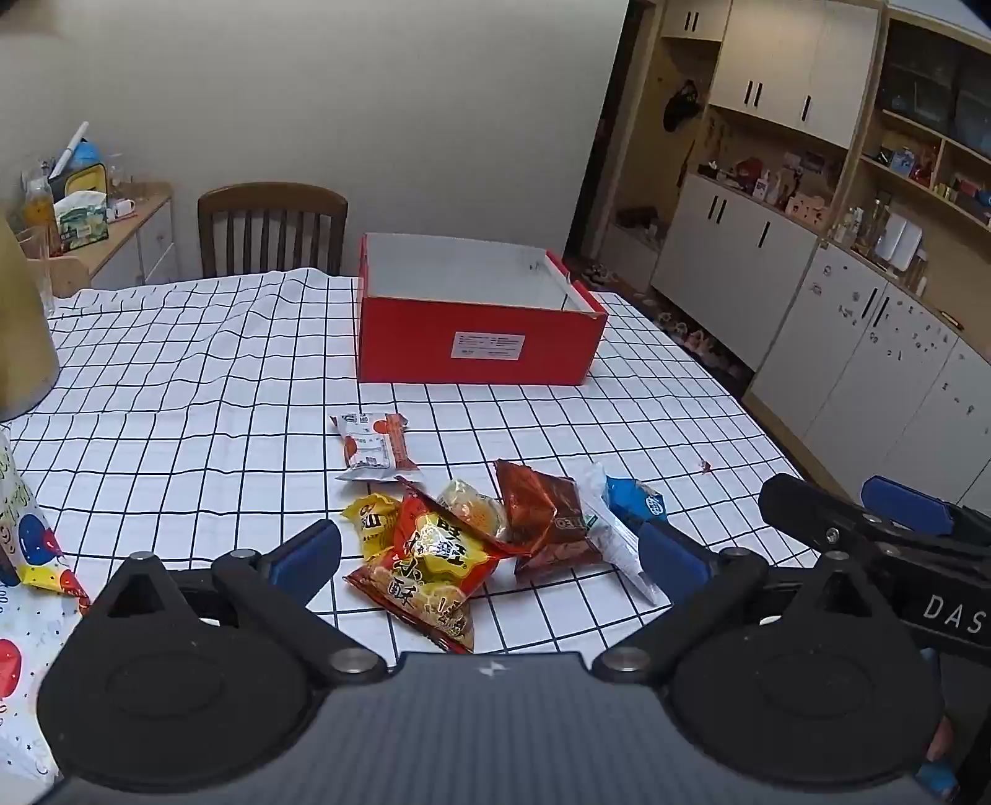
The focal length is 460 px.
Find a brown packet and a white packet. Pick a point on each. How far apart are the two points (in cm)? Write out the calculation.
Brown packet: at (539, 521), depth ≈ 32.4 cm
White packet: at (611, 533), depth ≈ 34.8 cm
Gap in the image plane ≈ 6.2 cm
Depth gap = 34.8 - 32.4 = 2.4 cm
Distance = √(gap in the image plane² + depth gap²) = √(6.2² + 2.4²) = 6.6 cm
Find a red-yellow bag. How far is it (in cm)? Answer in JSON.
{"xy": [428, 564], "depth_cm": 27.9}
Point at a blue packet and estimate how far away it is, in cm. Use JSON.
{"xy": [635, 499], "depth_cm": 37.4}
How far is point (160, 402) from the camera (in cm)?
40.3
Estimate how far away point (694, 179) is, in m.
2.253
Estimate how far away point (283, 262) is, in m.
1.186
